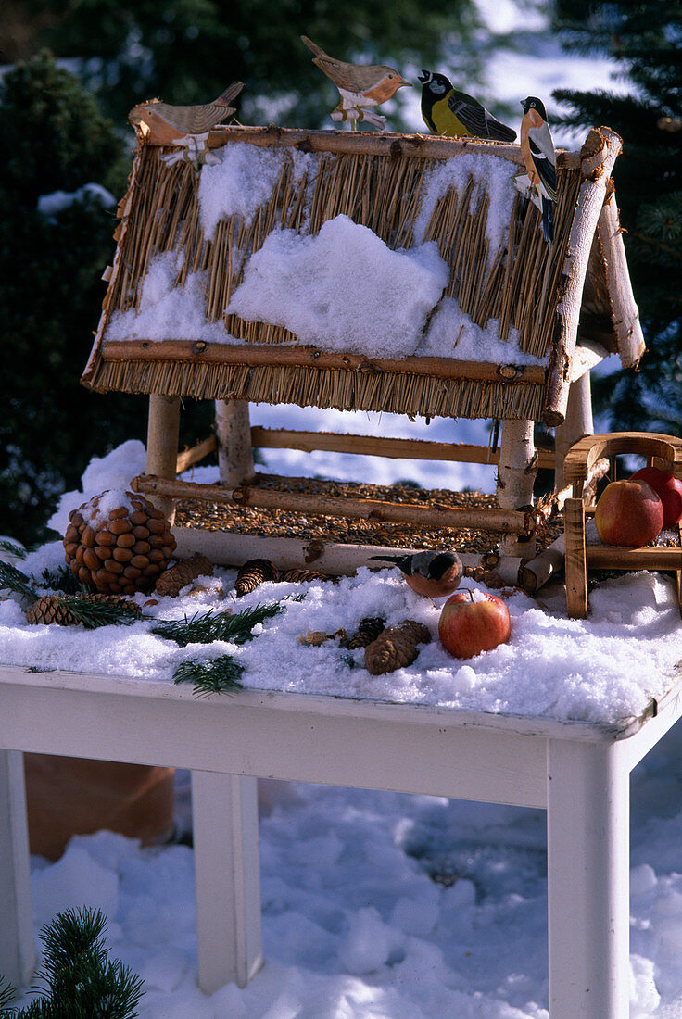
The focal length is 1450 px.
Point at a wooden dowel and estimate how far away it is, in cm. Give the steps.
Pixel: (316, 360)
Opposite edges: (102, 348), (542, 373)
Apparent size = √((542 - 102)² + (373 - 348)²) = 441 px
Actual size ≈ 45.3 cm
Depth = focal length · actual size / apparent size = 1450 · 45.3 / 441 = 148.9 cm
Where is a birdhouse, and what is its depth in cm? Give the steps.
Pixel: (364, 302)
Opposite edges: (107, 297), (633, 306)
Apparent size = √((633 - 107)² + (306 - 297)²) = 526 px
Actual size ≈ 54.5 cm
Depth = focal length · actual size / apparent size = 1450 · 54.5 / 526 = 150.2 cm
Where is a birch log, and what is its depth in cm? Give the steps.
Pixel: (578, 262)
Opposite edges: (549, 423), (602, 128)
Apparent size = √((602 - 549)² + (423 - 128)²) = 300 px
Actual size ≈ 29.6 cm
Depth = focal length · actual size / apparent size = 1450 · 29.6 / 300 = 143.1 cm
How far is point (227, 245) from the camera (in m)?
1.535
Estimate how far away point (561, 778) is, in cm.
126.2
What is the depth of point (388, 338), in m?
1.456
